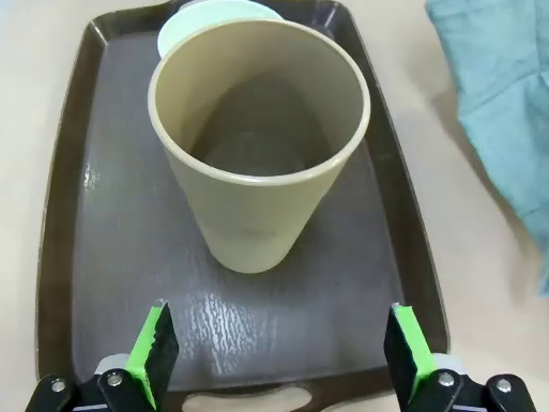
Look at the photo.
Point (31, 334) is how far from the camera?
roughly 24.4 cm
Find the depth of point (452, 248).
roughly 29.8 cm
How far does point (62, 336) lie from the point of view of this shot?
roughly 23.5 cm
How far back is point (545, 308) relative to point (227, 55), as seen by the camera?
roughly 10.7 cm
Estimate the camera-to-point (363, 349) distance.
roughly 25.6 cm
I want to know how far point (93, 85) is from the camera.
roughly 33.8 cm
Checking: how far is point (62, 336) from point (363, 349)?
roughly 21.3 cm
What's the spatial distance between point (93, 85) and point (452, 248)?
roughly 36.0 cm
